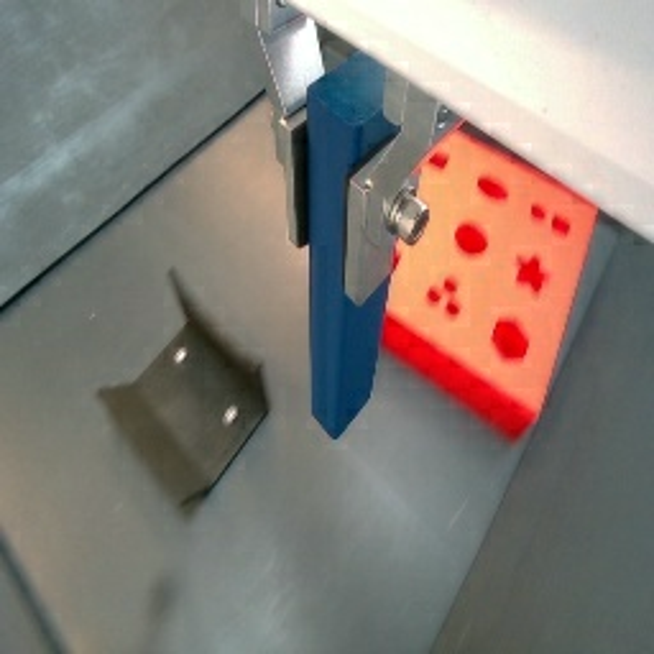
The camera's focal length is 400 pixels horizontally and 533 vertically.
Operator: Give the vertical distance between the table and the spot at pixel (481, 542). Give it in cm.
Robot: Its height is 0.0 centimetres.
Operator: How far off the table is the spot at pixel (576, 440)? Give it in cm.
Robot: It's 3.6 centimetres up.
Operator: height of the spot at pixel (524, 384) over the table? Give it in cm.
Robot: It's 5.0 centimetres up.
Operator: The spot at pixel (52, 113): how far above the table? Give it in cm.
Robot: Its height is 7.7 centimetres.
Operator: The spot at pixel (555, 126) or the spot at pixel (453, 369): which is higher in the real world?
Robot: The spot at pixel (555, 126) is higher.
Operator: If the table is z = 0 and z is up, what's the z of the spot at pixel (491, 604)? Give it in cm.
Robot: Its height is 3.0 centimetres.
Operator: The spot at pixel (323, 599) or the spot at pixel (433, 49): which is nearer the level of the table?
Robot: The spot at pixel (323, 599) is lower.
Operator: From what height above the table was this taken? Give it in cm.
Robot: The camera is at 37.1 centimetres.
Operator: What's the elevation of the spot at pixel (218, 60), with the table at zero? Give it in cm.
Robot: Its height is 4.4 centimetres.
